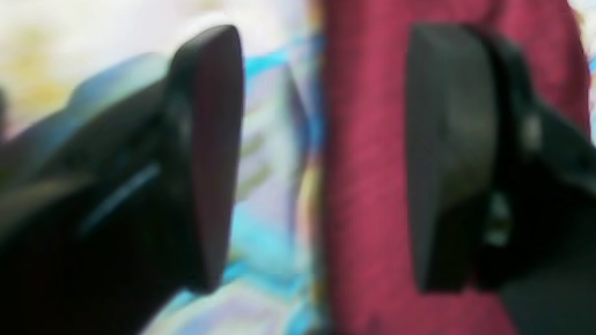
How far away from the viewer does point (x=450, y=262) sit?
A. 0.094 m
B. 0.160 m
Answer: A.
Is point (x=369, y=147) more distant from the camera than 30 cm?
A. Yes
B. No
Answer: B.
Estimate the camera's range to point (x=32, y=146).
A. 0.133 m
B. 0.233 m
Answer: A.
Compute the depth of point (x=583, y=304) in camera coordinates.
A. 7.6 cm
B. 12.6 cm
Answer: A.
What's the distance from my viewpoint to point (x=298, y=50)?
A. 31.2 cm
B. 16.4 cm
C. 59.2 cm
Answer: B.
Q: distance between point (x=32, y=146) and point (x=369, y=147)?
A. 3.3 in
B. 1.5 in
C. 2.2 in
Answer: A.
